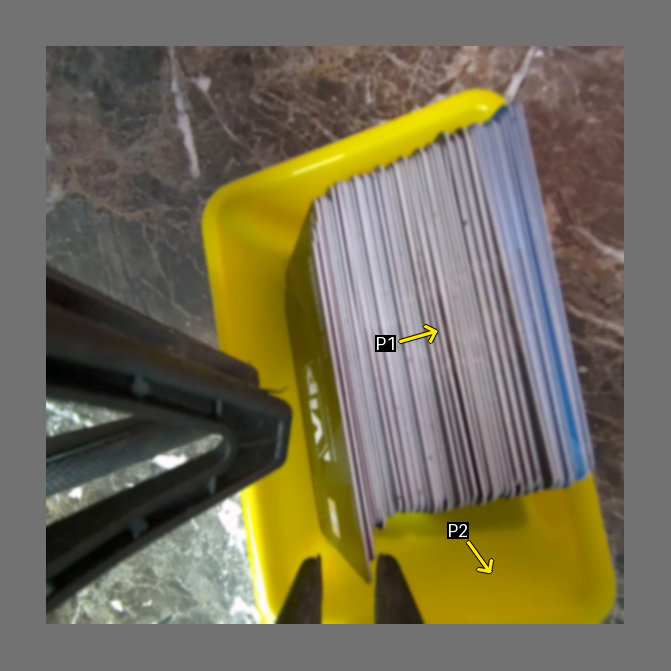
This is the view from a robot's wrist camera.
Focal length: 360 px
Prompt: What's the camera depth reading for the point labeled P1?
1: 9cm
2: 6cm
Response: 1: 9cm

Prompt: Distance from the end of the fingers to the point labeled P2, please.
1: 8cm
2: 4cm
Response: 2: 4cm

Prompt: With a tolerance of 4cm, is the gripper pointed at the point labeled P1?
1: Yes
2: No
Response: 2: No

